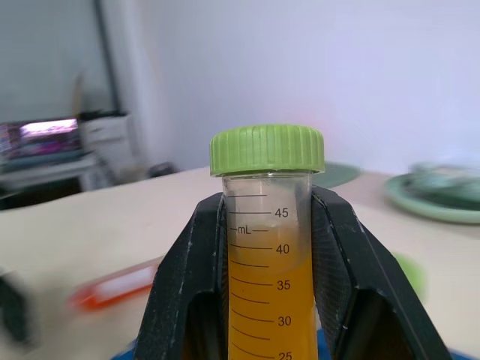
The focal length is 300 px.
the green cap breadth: 13 mm
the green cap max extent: 34 mm
